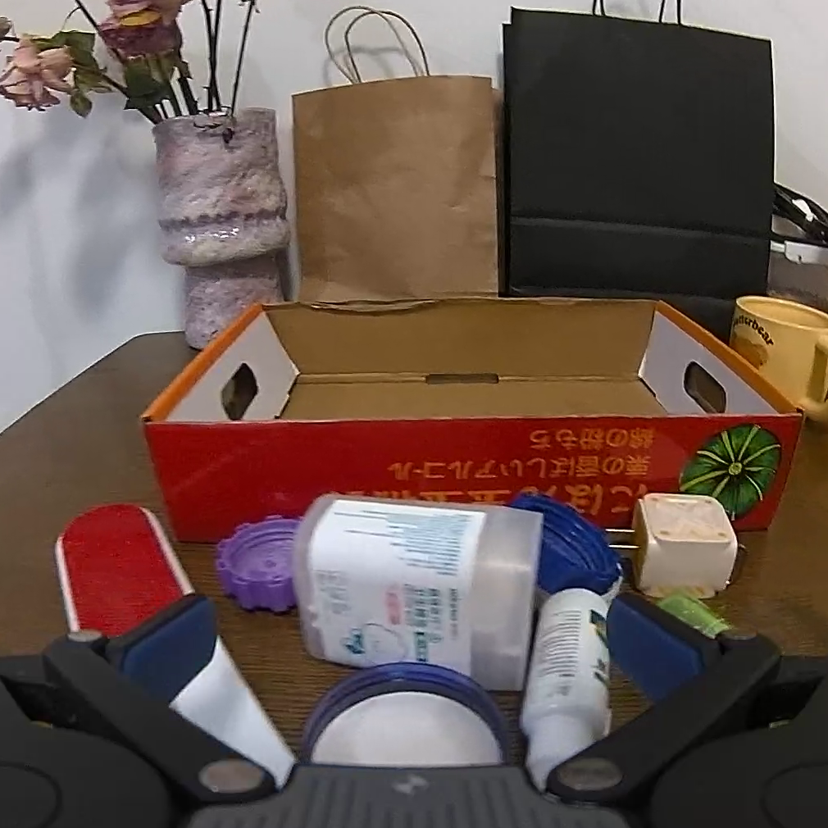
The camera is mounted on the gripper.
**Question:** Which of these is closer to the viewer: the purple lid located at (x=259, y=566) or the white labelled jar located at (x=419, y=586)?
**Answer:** The white labelled jar, it seems.

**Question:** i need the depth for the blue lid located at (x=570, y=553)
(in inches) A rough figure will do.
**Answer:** Looks like 9in.

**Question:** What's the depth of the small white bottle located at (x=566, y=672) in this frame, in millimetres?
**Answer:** 189mm.

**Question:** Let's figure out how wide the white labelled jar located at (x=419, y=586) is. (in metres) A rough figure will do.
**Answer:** Probably around 0.06m.

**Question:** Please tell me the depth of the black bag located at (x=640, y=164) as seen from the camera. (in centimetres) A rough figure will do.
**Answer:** Estimated at 47cm.

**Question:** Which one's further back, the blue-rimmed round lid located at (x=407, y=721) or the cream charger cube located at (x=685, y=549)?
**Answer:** The cream charger cube, it's more distant.

